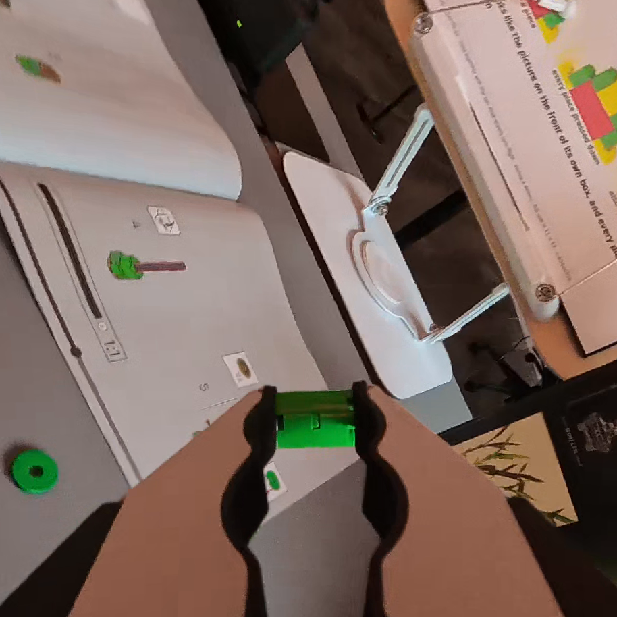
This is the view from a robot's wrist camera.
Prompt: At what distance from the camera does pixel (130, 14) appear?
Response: The depth is 0.409 metres.

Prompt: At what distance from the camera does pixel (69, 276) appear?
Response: The depth is 0.251 metres.

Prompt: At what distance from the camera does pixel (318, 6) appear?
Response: The depth is 3.646 metres.

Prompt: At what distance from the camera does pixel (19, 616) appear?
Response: The depth is 0.067 metres.

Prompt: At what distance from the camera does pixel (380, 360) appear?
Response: The depth is 0.441 metres.

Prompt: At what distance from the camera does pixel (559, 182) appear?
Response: The depth is 0.371 metres.

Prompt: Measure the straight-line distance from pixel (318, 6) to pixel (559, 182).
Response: About 3.624 metres, straight-line.

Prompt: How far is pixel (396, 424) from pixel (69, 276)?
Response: It's about 0.189 metres.

